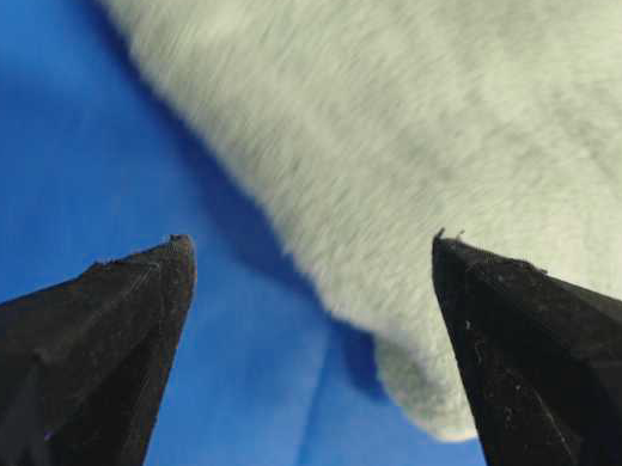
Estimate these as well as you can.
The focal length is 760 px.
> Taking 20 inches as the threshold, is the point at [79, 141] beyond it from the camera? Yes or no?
No.
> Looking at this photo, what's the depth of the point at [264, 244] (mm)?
Its depth is about 254 millimetres.
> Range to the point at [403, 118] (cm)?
24.0 centimetres, roughly.
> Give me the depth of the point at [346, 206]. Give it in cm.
21.9 centimetres, roughly.
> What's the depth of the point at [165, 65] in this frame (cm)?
Its depth is about 21.7 centimetres.
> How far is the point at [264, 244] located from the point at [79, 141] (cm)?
About 6.8 centimetres, straight-line.
